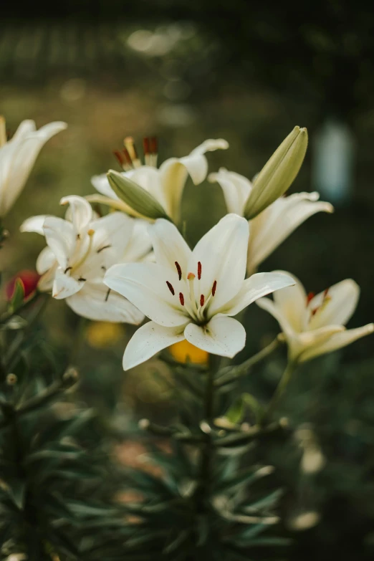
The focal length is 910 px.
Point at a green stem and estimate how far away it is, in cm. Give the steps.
Position in the image: (279, 390)
Edges: (262, 425), (294, 361)
Apparent size = sqrt((294 - 262)**2 + (425 - 361)**2) = 72 px
Physical size ~ 6.2 cm
Distance = focal length * physical size / apparent size = 910 * 6.2 / 72 = 78.4 cm
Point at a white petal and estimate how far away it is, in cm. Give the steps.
Position in the image: (221, 260)
Edges: (210, 316), (231, 214)
Apparent size = sqrt((231 - 210)**2 + (316 - 214)**2) = 104 px
Physical size ~ 8.1 cm
Distance = focal length * physical size / apparent size = 910 * 8.1 / 104 = 70.9 cm
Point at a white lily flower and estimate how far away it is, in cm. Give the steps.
Position in the image: (193, 290)
Edges: (124, 355), (286, 274)
Apparent size = sqrt((286 - 124)**2 + (355 - 274)**2) = 181 px
Physical size ~ 14.0 cm
Distance = focal length * physical size / apparent size = 910 * 14.0 / 181 = 70.4 cm
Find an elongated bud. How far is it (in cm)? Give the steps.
Position in the image: (277, 173)
Edges: (247, 219), (306, 129)
Apparent size = sqrt((306 - 247)**2 + (219 - 129)**2) = 108 px
Physical size ~ 8.5 cm
Distance = focal length * physical size / apparent size = 910 * 8.5 / 108 = 71.6 cm
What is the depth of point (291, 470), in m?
1.139
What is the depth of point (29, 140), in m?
0.761
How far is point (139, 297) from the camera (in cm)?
68.6
